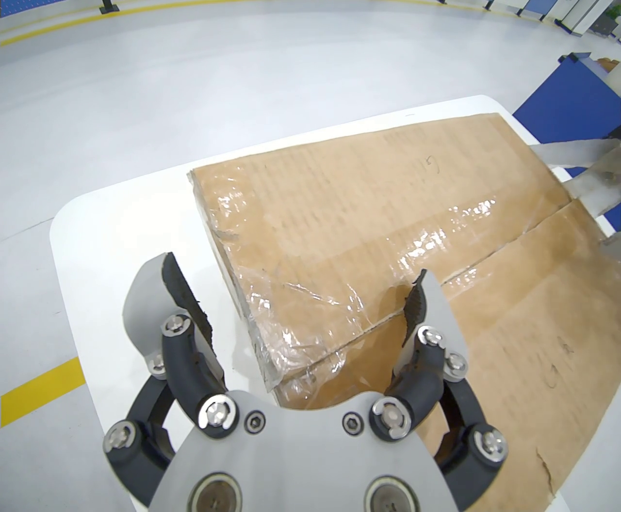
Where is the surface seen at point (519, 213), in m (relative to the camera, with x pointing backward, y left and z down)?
(-0.170, -0.169, -0.036)

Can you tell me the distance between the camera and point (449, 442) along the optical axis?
66mm

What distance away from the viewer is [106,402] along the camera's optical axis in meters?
0.20

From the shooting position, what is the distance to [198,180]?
4.74 inches

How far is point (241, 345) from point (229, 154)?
0.27 metres

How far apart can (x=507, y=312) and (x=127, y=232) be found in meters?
0.36

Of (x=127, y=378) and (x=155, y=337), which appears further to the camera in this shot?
(x=127, y=378)

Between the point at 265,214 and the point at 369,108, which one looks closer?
the point at 265,214

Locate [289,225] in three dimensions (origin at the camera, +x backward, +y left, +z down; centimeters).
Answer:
(-12.4, 0.6, -1.9)

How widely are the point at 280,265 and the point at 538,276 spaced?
17.6cm

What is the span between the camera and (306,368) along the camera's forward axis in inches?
3.88

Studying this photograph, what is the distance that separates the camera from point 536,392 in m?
0.11

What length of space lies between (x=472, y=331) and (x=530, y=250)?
91 mm

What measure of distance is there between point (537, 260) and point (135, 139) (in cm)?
152.2

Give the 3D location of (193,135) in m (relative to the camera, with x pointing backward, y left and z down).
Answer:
(-1.196, 0.570, -0.663)

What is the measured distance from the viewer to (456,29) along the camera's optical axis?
2.62 m

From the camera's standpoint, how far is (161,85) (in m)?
1.30

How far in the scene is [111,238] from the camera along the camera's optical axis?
260 millimetres

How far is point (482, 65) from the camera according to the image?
2.29 metres

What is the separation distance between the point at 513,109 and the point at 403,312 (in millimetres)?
3122

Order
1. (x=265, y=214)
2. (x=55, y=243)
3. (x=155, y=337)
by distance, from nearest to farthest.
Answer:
(x=155, y=337) < (x=265, y=214) < (x=55, y=243)

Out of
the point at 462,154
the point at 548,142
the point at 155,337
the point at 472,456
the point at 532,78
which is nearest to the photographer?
the point at 472,456

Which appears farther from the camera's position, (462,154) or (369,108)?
(369,108)
